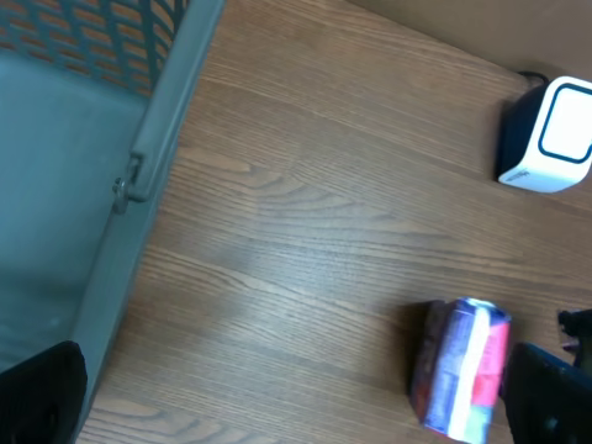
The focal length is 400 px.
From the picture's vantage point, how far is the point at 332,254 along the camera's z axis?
47.9 cm

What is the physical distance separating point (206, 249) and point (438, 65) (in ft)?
1.281

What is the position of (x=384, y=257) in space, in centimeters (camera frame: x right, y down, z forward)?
(10.7, 4.3, 49.1)

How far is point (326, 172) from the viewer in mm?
491

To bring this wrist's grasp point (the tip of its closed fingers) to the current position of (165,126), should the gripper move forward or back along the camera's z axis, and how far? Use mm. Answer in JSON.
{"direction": "forward", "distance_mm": 86}

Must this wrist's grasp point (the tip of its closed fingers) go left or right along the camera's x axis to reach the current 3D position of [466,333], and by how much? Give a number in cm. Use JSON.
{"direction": "right", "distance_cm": 16.9}

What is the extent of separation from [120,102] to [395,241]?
1.173ft

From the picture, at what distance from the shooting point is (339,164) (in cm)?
49.6

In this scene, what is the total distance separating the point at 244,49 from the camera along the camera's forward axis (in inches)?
19.37

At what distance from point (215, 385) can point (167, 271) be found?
13.5cm

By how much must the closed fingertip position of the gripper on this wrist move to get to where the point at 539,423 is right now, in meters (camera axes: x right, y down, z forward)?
(0.052, 0.007, -0.014)

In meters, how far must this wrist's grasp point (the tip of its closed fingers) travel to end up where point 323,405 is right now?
0.400

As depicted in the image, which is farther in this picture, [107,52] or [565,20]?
[565,20]

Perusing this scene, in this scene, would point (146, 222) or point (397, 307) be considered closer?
point (146, 222)

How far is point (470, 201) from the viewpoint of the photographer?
1.720 feet

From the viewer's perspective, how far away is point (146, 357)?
424 millimetres

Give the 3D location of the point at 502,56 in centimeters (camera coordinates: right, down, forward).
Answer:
(28.2, -22.7, 55.0)

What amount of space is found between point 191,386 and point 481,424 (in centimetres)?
29.5

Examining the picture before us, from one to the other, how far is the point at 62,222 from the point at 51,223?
1.1cm

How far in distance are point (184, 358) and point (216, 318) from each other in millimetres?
53

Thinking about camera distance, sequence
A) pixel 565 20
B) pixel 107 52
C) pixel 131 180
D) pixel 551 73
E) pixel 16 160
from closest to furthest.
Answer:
1. pixel 131 180
2. pixel 107 52
3. pixel 16 160
4. pixel 565 20
5. pixel 551 73

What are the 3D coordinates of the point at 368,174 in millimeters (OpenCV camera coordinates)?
(89, -59, 501)

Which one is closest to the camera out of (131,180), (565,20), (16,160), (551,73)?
(131,180)

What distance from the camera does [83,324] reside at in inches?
6.82

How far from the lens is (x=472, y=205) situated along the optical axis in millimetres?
524

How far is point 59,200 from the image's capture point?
41.2cm

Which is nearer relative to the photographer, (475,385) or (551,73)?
(475,385)
